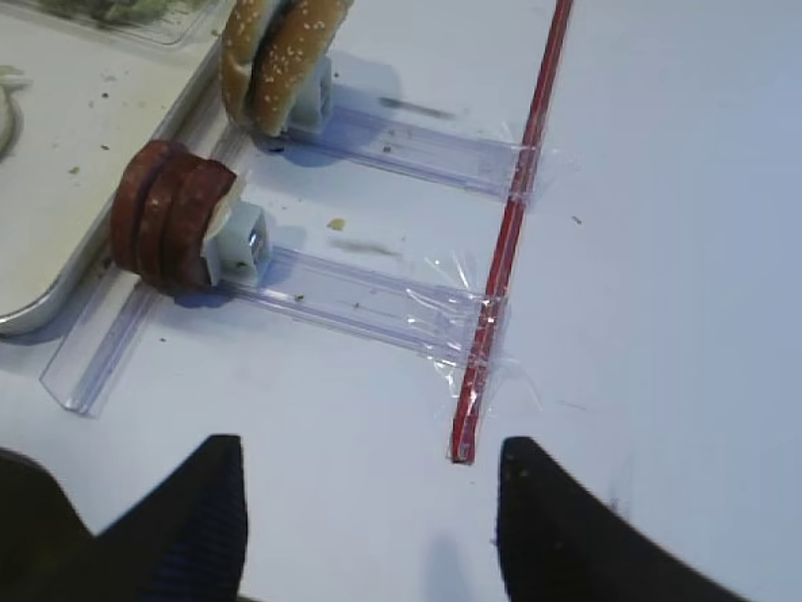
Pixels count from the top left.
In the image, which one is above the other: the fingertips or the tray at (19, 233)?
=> The tray at (19, 233) appears above the fingertips in the image.
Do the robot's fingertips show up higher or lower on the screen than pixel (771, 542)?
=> The robot's fingertips are higher in the camera image.
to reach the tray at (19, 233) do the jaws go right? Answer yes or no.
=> No
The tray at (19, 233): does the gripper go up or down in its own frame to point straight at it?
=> The gripper should go down.
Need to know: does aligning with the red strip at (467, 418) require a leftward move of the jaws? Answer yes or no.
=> No
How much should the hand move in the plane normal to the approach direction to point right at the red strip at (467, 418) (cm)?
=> Shift 4.4 centimeters right and 9.1 centimeters down.
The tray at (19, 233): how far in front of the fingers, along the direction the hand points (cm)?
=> About 22.4 centimeters.
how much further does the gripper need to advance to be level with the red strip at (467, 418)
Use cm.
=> Around 15.6 centimeters forward.
